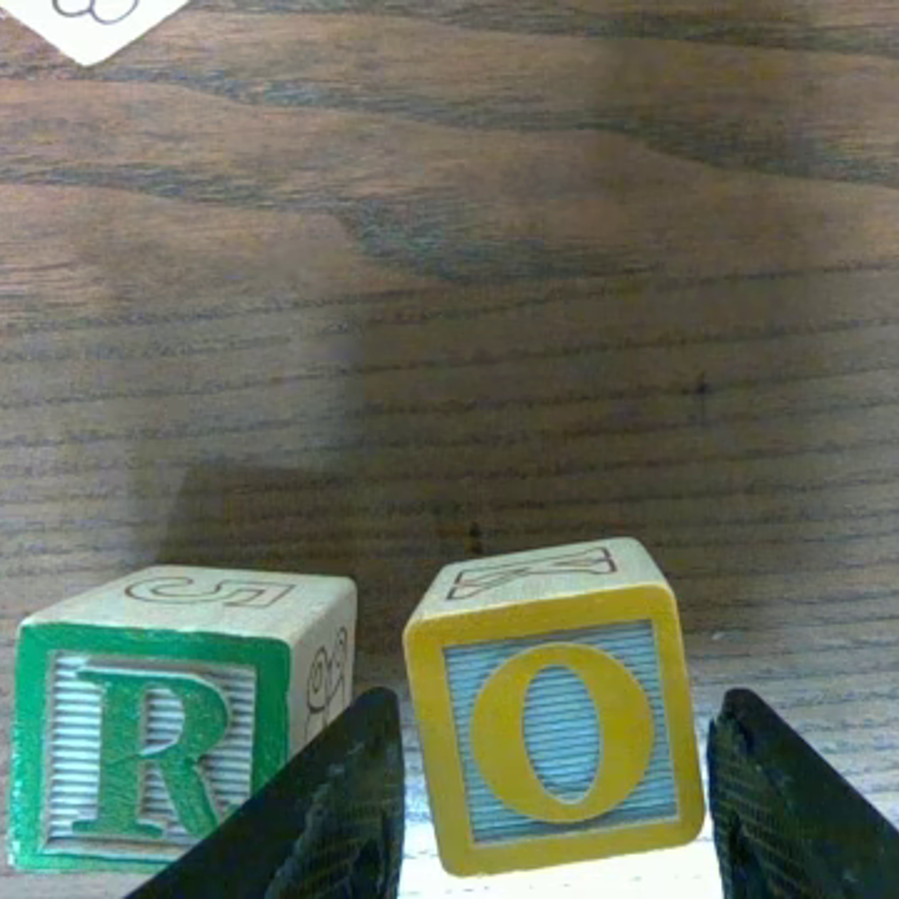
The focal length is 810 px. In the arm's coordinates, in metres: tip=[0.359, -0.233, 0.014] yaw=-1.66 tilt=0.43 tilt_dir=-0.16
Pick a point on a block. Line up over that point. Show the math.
Block: pixel (548, 670)
Spot straight below the gripper: (542, 737)
Offset right in the image: about 0.000 m
Offset up in the image: about 0.011 m
Image right, in the arm's axes = (cos(yaw), sin(yaw)) = (cos(-1.66), sin(-1.66)) = (-0.089, -0.996)
Image up, in the arm's axes = (-sin(yaw), cos(yaw)) = (0.996, -0.089)
Move = offset right * image right + offset up * image up = 0.000 * (-0.089, -0.996) + 0.011 * (0.996, -0.089) = (0.011, -0.001) m
Target = tip + move = (0.359, -0.233) + (0.011, -0.001) = (0.370, -0.234) m
Length of the move = sqrt(0.011^2 + (-0.001)^2) = 0.011 m
Already lined up (within 0.02 m)? 0.011 < 0.02, so yes
